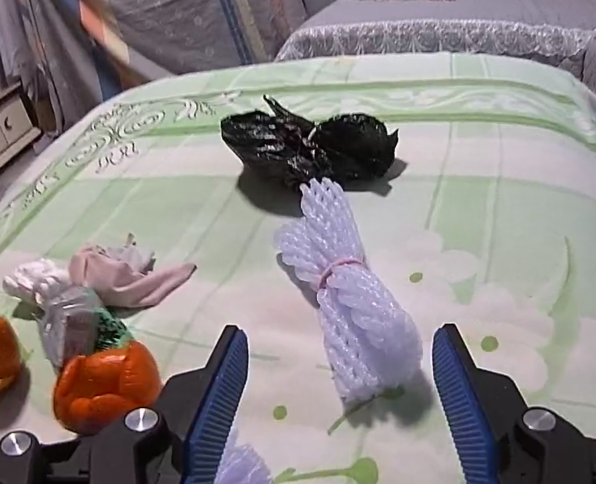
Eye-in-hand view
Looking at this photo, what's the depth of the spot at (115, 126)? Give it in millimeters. 586
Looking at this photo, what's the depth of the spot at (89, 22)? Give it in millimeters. 1989
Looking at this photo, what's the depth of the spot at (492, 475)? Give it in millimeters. 65
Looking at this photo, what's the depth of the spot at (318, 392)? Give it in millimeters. 215
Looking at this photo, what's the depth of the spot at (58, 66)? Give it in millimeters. 2258
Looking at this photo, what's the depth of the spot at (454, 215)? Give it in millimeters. 288
